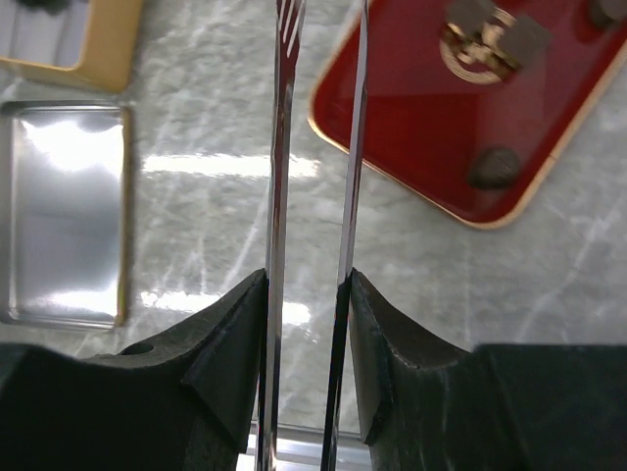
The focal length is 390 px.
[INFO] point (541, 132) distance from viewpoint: 27 centimeters
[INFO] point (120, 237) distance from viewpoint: 32 centimeters
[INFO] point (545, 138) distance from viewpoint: 27 centimeters
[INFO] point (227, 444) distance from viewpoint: 9 centimeters
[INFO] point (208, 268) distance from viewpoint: 31 centimeters
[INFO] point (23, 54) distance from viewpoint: 33 centimeters
